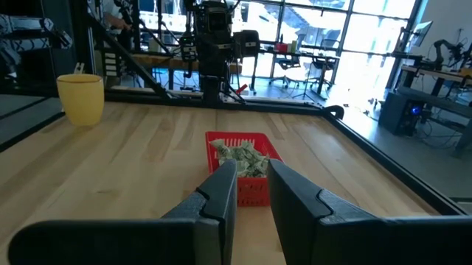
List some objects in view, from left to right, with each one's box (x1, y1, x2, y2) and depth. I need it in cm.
- desk: [0, 102, 437, 265], 42.4 cm
- yellow cup: [57, 74, 104, 126], 49.4 cm
- red plastic basket: [206, 132, 282, 206], 32.5 cm
- green crumpled cloth: [210, 139, 269, 177], 36.5 cm
- desk: [260, 49, 340, 98], 424.5 cm
- office chair: [268, 34, 306, 88], 405.2 cm
- office chair: [304, 30, 341, 89], 433.7 cm
- black computer tower: [379, 92, 425, 136], 299.5 cm
- desk: [398, 66, 472, 157], 257.6 cm
- computer monitor: [410, 21, 433, 47], 334.6 cm

